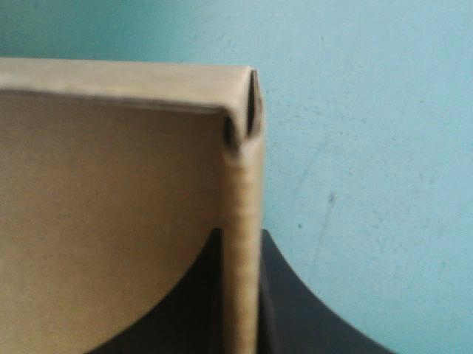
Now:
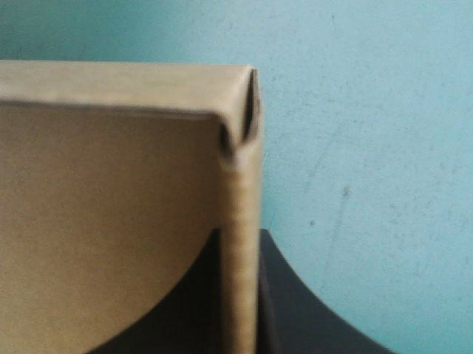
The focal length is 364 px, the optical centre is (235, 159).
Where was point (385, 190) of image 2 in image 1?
[368, 197]
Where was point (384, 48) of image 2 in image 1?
[369, 67]
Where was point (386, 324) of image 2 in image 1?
[367, 324]
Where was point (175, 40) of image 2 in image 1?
[178, 54]
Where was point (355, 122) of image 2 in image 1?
[341, 133]
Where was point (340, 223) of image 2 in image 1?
[326, 226]
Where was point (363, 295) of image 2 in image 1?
[346, 295]
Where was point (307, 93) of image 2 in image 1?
[298, 106]
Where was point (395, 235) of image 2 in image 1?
[376, 239]
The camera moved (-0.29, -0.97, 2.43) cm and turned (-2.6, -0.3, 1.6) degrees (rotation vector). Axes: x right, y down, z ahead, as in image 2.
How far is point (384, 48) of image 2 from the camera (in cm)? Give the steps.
Match in image 1: (369, 67)
Lens distortion: small
Without the rotation = (369, 67) rotated by (2.6, 0.3, -1.6) degrees = (370, 45)
Parallax in x = 370 − 384 = -14 px
Pixels from centre = 370 − 235 = 135 px
Depth = (focal length × move right − pixels from centre × move ahead) ÷ parallax = (364 × (-0.29) − 135 × 2.43) ÷ (-14) = (-105.56 − 328.05) ÷ (-14) = -433.61 ÷ (-14) = 31.0 cm
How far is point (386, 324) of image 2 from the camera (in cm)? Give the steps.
Match in image 1: (367, 324)
Lens distortion: small
Without the rotation = (367, 324) rotated by (2.6, 0.3, -1.6) degrees = (371, 301)
Parallax in y = 301 − 324 = -23 px
Pixels from centre = 301 − 159 = 142 px
Depth = (focal length × move down − pixels from centre × move ahead) ÷ parallax = (364 × (-0.97) − 142 × 2.43) ÷ (-23) = (-353.08 − 345.06) ÷ (-23) = -698.14 ÷ (-23) = 30.4 cm
